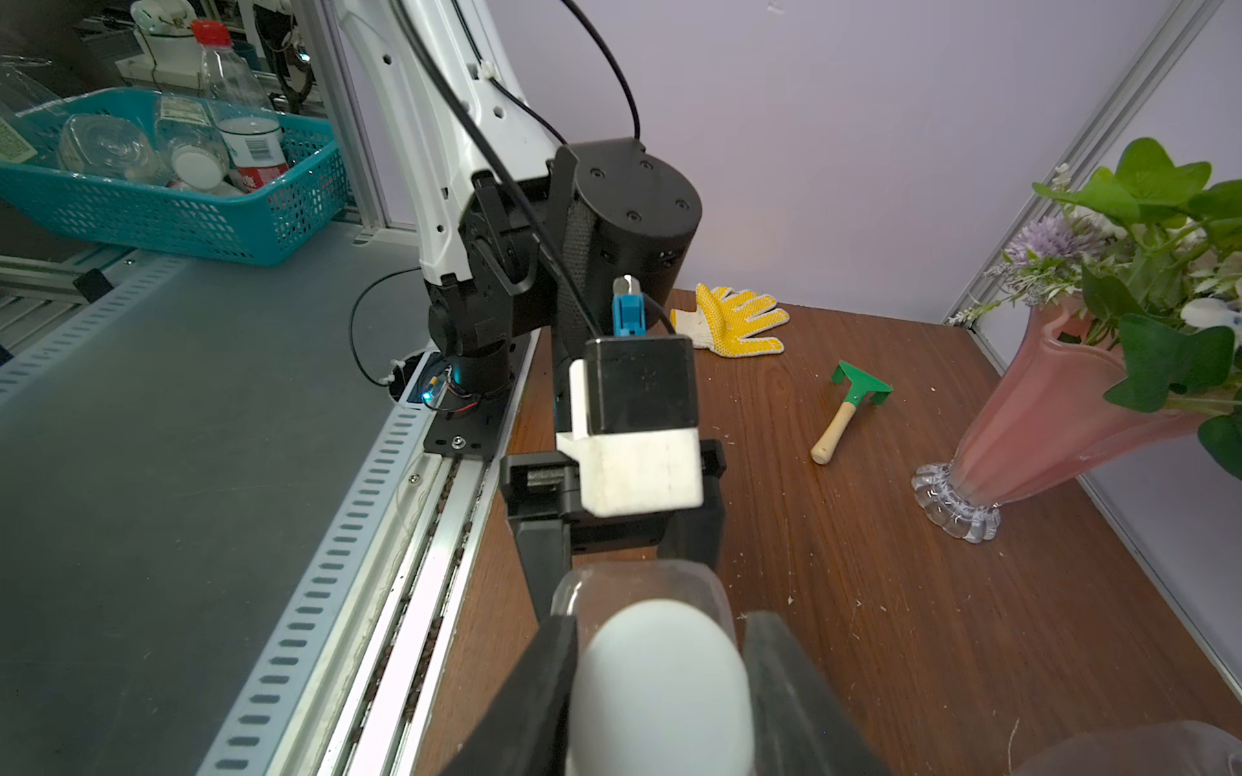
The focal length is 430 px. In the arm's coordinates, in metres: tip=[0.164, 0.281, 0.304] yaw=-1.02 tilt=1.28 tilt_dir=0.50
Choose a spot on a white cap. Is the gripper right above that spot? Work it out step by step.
White cap: at (664, 698)
Spot straight below the gripper: (645, 639)
Gap right in the image ≈ 0.001 m
Gap up in the image ≈ -0.014 m
Image right, in the arm's axes = (cos(yaw), sin(yaw)) = (cos(-1.02), sin(-1.02)) = (0.523, -0.852)
Image up, in the arm's axes = (-sin(yaw), cos(yaw)) = (0.852, 0.523)
Move = gap right × image right + gap up × image up = 0.001 × (0.523, -0.852) + (-0.014) × (0.852, 0.523) = (-0.011, -0.008) m
New position = tip + move = (0.164, 0.281) + (-0.011, -0.008) = (0.153, 0.273) m
Distance to move = √((-0.011)² + (-0.008)²) = 0.014 m
Lined up (within 0.02 m)? 0.014 < 0.02, so yes
